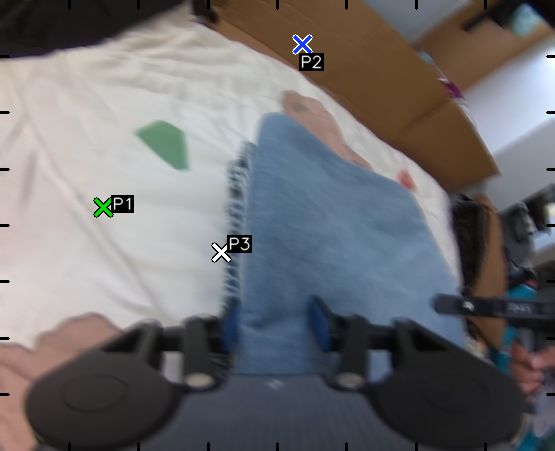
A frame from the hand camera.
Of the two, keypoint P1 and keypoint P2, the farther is keypoint P2.
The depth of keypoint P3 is 0.197 m.
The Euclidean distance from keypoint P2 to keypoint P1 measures 0.511 m.
